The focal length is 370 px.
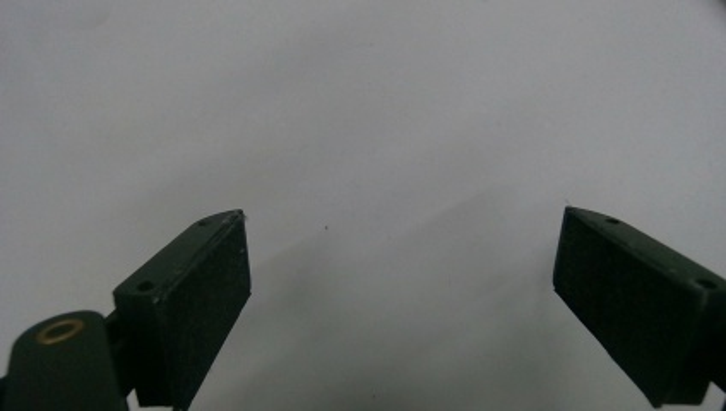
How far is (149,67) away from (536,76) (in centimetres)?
15.3

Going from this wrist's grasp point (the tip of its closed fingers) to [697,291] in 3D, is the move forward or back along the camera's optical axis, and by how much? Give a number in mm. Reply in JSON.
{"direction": "back", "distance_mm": 54}

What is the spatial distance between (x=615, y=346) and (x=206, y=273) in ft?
0.281

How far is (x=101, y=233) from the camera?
0.447 ft

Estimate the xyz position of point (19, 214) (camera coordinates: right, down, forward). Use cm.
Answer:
(-13.1, 0.3, 14.1)

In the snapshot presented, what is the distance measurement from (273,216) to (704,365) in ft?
0.382

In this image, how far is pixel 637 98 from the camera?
0.132 meters

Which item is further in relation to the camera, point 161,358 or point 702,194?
point 702,194

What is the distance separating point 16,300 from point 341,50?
0.495ft

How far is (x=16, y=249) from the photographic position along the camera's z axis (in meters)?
0.137

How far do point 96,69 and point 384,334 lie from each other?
15.7 cm

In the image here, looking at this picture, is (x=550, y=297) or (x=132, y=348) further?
(x=550, y=297)

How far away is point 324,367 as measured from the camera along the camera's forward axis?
120 millimetres

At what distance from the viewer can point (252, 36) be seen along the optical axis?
151mm

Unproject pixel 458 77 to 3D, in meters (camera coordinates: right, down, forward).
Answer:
(0.035, -0.048, 0.139)

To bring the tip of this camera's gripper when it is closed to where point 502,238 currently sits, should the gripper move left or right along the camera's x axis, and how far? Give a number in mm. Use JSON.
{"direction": "right", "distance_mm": 37}

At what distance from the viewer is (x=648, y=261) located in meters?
0.068

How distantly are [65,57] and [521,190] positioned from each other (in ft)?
0.629

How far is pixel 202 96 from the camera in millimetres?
146

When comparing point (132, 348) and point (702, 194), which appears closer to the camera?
point (132, 348)

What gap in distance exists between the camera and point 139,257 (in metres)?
0.133

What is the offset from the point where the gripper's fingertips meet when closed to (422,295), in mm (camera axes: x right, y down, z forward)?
(10, 22, 9)

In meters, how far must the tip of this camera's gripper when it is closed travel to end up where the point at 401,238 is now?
0.015

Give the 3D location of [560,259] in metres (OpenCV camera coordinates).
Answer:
(0.050, 0.013, 0.093)

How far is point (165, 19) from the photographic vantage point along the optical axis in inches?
6.15
